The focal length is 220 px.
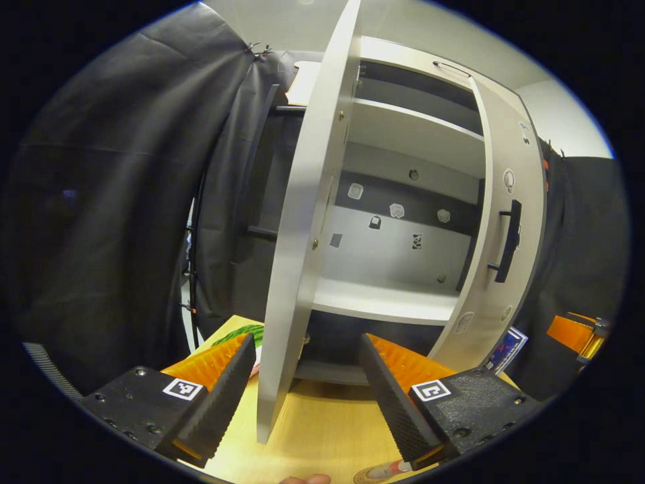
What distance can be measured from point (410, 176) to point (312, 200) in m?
0.640

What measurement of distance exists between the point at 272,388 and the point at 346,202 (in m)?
0.599

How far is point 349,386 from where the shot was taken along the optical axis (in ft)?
1.652

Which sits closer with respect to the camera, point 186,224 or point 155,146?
point 155,146

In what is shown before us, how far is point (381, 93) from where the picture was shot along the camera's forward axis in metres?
0.499

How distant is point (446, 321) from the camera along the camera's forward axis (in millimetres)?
366

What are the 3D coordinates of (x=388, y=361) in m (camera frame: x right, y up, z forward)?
(0.040, -0.078, 0.103)

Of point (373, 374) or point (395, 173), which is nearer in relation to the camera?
point (373, 374)

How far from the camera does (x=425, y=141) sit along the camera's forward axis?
47.3cm

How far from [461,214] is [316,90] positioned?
71.5cm

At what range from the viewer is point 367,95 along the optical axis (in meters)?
0.533

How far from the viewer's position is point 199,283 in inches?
23.21

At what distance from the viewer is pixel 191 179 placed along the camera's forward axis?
491 millimetres

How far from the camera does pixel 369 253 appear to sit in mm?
654

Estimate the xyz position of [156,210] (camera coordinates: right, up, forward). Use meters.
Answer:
(-0.415, 0.094, 0.420)

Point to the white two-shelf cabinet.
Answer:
(411, 201)

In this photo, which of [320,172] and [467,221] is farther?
[467,221]

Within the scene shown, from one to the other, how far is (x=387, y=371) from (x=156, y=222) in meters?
0.587

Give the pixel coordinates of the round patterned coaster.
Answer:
(365, 476)
